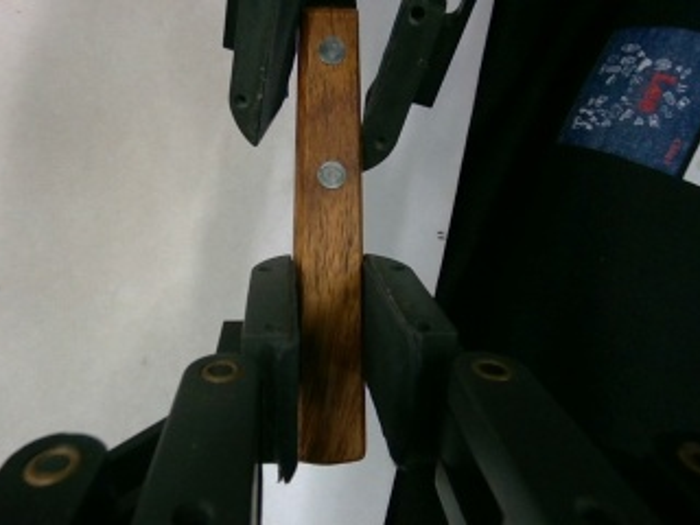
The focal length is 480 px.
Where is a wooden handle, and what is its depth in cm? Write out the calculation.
Pixel: (329, 208)
Endpoints: (293, 236), (361, 235)
Size in pixels = sqrt((361 - 293)^2 + (236 - 235)^2) = 68 px
Actual size ≈ 1.2 cm
Depth = focal length * actual size / size in pixels = 480 * 1.2 / 68 = 8.5 cm
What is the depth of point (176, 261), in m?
0.159
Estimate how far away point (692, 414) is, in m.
0.151
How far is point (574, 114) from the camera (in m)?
0.181
